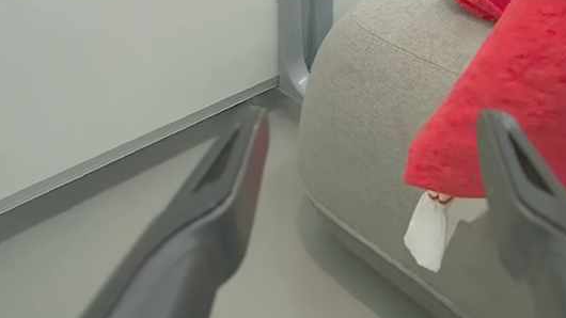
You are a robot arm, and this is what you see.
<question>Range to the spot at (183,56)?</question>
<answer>Its depth is about 70.8 cm.</answer>
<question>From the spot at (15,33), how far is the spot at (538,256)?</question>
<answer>I'd say 59.0 cm.</answer>
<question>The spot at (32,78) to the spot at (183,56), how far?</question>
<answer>18.5 cm</answer>
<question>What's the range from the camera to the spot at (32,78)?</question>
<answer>Roughly 59.6 cm from the viewpoint.</answer>
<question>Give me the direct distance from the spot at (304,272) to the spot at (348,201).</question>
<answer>My estimate is 16.0 cm.</answer>
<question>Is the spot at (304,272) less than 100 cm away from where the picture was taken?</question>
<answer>yes</answer>
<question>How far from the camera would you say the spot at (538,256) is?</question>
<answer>About 7.6 cm from the camera.</answer>
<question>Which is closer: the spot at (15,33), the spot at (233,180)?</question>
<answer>the spot at (233,180)</answer>
